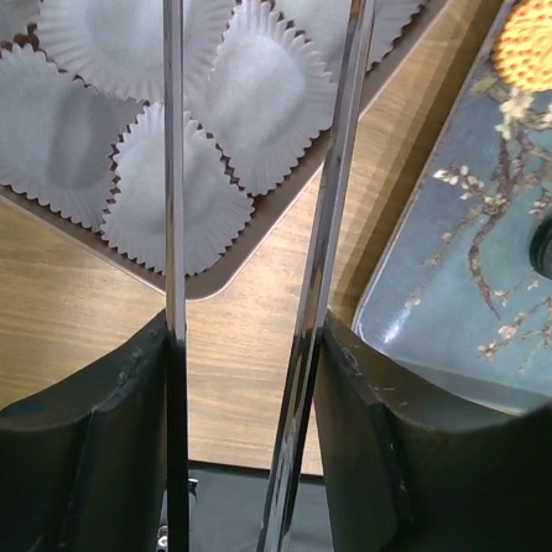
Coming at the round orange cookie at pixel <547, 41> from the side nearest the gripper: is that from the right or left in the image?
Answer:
left
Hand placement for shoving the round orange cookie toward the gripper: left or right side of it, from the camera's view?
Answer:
right
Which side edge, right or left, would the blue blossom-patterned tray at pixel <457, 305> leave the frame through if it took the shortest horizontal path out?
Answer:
right
